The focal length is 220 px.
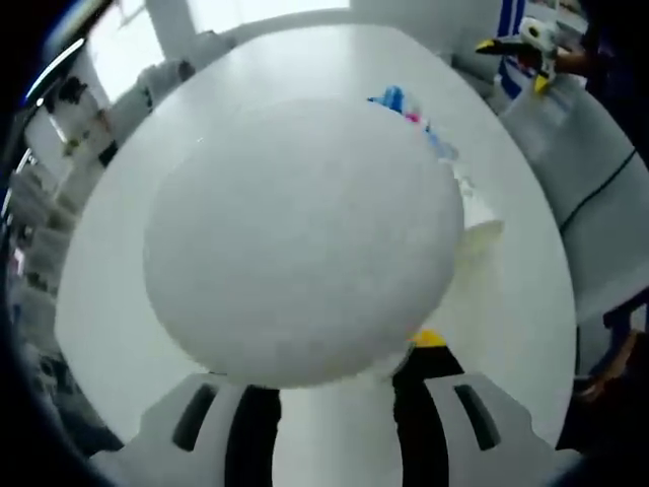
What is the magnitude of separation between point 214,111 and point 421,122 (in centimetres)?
44.8

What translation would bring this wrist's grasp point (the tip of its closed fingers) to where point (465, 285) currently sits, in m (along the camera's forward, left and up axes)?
(0.054, -0.131, 0.004)

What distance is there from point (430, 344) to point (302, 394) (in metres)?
0.125

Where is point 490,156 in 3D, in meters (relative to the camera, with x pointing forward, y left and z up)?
(0.261, -0.251, 0.130)

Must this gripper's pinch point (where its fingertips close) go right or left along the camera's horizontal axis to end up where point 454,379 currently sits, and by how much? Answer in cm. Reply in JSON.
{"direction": "right", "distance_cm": 4.6}

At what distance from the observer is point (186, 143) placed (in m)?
0.335

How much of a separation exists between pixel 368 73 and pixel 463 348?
571mm

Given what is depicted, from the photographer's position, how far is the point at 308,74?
1.418 feet

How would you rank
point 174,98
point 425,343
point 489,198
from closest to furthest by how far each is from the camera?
point 425,343
point 489,198
point 174,98

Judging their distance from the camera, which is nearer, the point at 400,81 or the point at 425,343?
the point at 425,343

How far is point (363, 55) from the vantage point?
509 millimetres

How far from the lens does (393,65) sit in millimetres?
451

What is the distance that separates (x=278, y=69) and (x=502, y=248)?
692 millimetres

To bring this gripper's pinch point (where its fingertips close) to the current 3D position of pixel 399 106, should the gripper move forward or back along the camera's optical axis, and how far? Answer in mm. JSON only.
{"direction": "forward", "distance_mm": 118}

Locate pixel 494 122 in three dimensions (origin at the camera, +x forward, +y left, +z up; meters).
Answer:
(0.312, -0.341, 0.245)

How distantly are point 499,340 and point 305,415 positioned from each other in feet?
0.634

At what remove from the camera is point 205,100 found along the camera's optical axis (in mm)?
440

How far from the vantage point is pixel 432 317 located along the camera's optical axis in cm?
16.9

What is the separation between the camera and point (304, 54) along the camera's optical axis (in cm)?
55.6

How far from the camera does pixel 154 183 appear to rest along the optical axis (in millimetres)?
291

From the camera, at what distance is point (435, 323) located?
0.166 metres

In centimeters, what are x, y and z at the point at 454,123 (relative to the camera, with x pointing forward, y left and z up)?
(30.2, -21.6, 20.5)

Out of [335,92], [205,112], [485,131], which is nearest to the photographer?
[485,131]

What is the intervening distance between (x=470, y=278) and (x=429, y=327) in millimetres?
66

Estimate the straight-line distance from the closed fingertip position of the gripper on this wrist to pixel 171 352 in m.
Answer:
0.193

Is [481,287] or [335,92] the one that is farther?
[335,92]

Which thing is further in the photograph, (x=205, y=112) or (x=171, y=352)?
(x=205, y=112)
